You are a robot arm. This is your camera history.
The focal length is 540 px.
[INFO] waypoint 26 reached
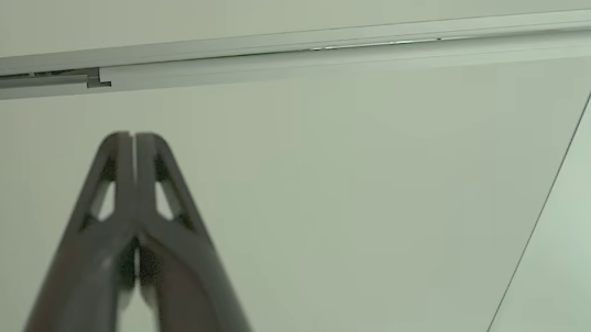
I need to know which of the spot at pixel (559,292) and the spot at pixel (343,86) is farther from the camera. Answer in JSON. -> {"value": "spot at pixel (559,292)"}
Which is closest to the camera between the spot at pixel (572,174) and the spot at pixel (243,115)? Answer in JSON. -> {"value": "spot at pixel (243,115)"}
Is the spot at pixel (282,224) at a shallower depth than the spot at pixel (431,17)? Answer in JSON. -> {"value": false}
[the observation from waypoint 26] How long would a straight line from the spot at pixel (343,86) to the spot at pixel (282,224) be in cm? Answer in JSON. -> {"value_cm": 28.3}
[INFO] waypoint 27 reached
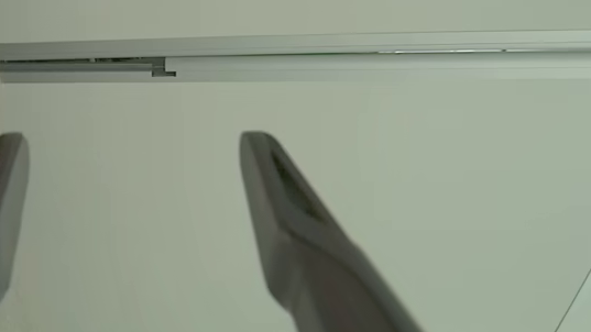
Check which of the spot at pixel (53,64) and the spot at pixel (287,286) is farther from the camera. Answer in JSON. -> {"value": "spot at pixel (53,64)"}
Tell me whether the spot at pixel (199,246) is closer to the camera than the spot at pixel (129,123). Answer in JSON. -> {"value": false}
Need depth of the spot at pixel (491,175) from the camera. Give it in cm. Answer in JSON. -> {"value_cm": 100.8}
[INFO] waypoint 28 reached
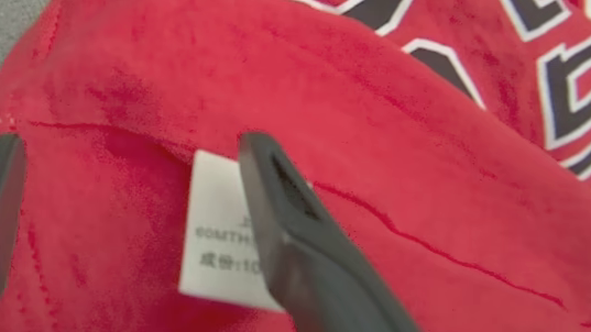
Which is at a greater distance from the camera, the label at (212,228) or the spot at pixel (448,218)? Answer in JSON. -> {"value": "spot at pixel (448,218)"}
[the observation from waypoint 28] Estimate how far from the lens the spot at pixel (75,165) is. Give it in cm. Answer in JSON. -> {"value_cm": 11.6}
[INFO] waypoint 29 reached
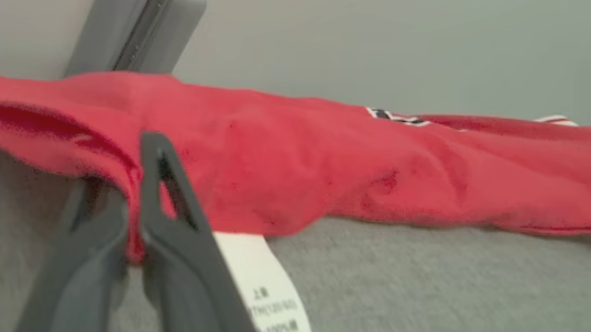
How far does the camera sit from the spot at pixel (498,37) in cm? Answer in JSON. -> {"value_cm": 80.9}
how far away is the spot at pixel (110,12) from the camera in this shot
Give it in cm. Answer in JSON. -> {"value_cm": 48.8}
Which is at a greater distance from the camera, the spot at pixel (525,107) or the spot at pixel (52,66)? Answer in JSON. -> {"value": "spot at pixel (525,107)"}
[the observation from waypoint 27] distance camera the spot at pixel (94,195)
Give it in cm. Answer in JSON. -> {"value_cm": 87.9}
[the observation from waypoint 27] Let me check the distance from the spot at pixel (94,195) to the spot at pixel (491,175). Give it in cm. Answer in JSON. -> {"value_cm": 66.4}
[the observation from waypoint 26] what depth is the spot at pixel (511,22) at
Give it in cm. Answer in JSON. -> {"value_cm": 87.8}
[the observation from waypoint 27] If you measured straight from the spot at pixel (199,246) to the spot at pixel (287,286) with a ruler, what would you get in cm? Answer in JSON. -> {"value_cm": 92.7}
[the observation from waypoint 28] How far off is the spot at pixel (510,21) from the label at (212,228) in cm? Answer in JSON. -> {"value_cm": 11.5}
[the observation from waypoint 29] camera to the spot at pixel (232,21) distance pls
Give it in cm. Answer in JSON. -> {"value_cm": 58.2}
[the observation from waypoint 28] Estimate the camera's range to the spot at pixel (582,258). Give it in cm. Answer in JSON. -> {"value_cm": 18.3}
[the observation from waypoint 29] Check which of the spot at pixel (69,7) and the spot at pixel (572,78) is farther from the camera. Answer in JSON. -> {"value": "spot at pixel (572,78)"}
